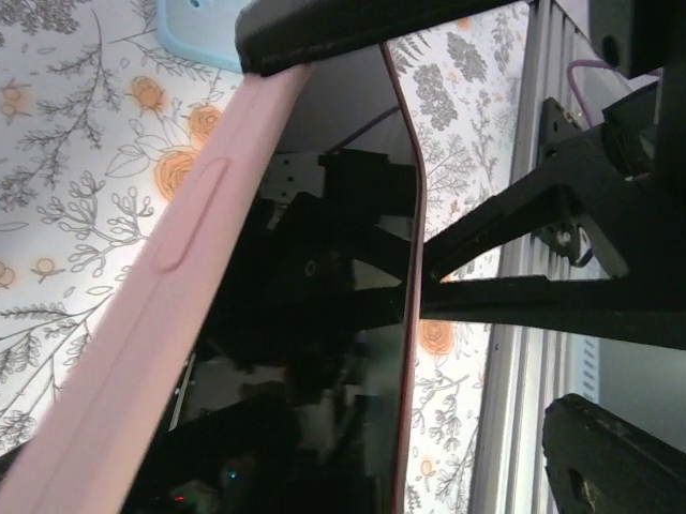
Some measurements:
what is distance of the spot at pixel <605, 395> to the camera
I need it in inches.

Looks like 17.9 in.

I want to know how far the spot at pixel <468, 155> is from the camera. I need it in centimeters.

The spot at pixel <468, 155> sits about 43.8 cm away.

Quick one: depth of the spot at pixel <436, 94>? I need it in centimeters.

Estimated at 43.5 cm.

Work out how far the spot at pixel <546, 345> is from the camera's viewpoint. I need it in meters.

Estimated at 0.422 m.

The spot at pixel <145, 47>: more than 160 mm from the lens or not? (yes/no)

yes

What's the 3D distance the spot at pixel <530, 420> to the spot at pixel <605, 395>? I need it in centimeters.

Roughly 12.6 cm in a straight line.

